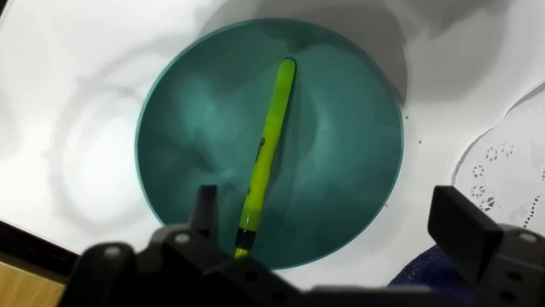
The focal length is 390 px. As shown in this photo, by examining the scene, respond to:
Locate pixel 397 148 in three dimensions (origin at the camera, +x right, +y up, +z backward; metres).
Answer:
(0.081, 0.003, -0.264)

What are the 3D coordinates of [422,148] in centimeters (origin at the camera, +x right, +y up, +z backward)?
(12.4, 0.4, -33.6)

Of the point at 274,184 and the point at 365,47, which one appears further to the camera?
the point at 274,184

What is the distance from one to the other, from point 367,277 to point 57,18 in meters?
0.334

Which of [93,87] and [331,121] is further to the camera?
[331,121]

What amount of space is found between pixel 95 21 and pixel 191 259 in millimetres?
215

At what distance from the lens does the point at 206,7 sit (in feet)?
0.875

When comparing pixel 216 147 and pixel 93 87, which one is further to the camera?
pixel 216 147

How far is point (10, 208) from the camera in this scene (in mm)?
294

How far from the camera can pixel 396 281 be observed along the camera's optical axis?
380 mm

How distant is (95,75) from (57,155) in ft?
0.225

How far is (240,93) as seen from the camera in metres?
0.289

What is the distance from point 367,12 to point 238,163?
5.75 inches

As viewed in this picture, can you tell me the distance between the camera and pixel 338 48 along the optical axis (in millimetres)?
245

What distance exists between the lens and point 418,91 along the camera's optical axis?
0.317 meters

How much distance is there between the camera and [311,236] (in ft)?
0.967

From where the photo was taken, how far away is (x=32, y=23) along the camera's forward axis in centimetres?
25.1

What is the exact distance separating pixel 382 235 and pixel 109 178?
24.1 centimetres

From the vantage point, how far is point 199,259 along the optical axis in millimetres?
104

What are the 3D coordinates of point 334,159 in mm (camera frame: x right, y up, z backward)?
(48, -5, -309)

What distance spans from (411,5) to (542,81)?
0.443 ft
